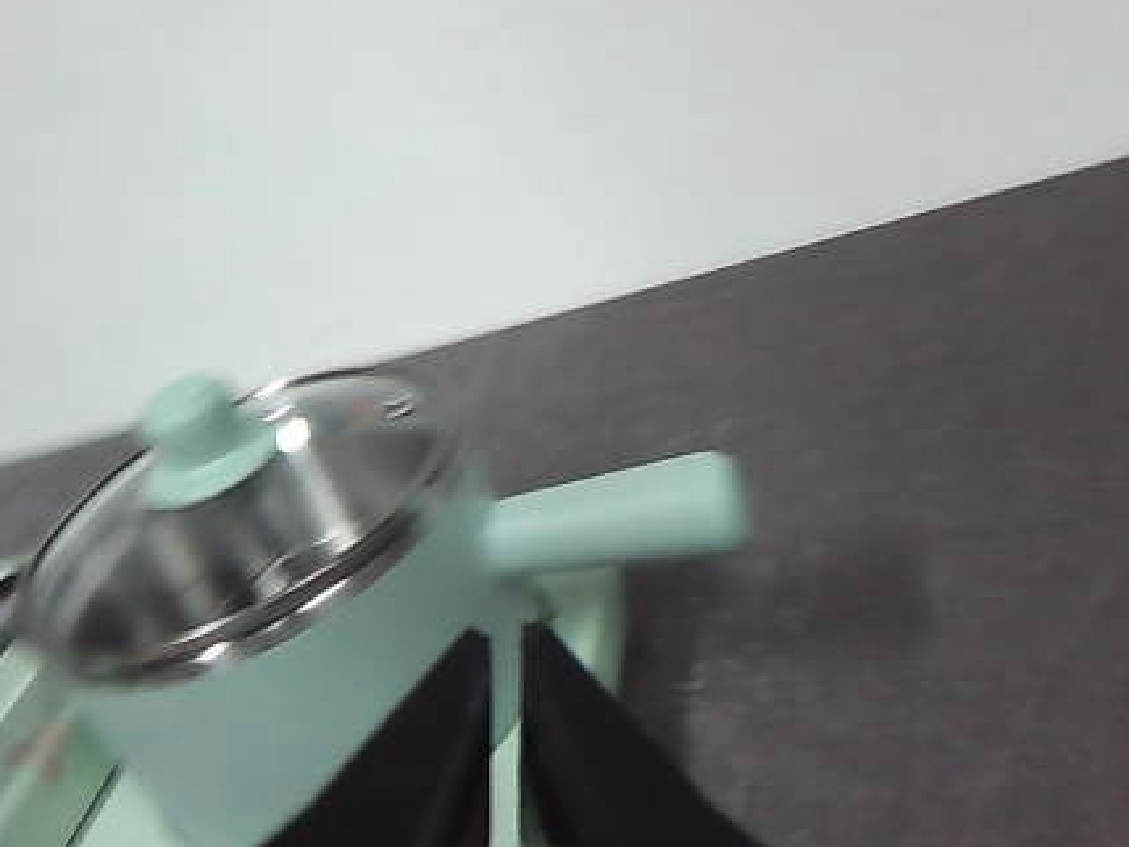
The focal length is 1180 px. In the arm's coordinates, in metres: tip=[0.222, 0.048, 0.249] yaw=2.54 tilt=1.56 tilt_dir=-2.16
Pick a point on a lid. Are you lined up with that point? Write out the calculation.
Lid: at (264, 503)
Where the gripper would land, going straight down: below the image
Gap right in the image ≈ -0.127 m
Gap up in the image ≈ 0.270 m
Image right, in the arm's axes = (cos(yaw), sin(yaw)) = (cos(2.54), sin(2.54)) = (-0.824, 0.566)
Image up, in the arm's axes = (-sin(yaw), cos(yaw)) = (-0.566, -0.824)
Move = gap right × image right + gap up × image up = -0.127 × (-0.824, 0.566) + 0.270 × (-0.566, -0.824) = (-0.048, -0.294) m
Target = tip + move = (0.222, 0.048) + (-0.048, -0.294) = (0.174, -0.246) m
Length of the move = √((-0.048)² + (-0.294)²) = 0.298 m
Lined up (within 0.02 m)? 0.298 ≥ 0.02, so no
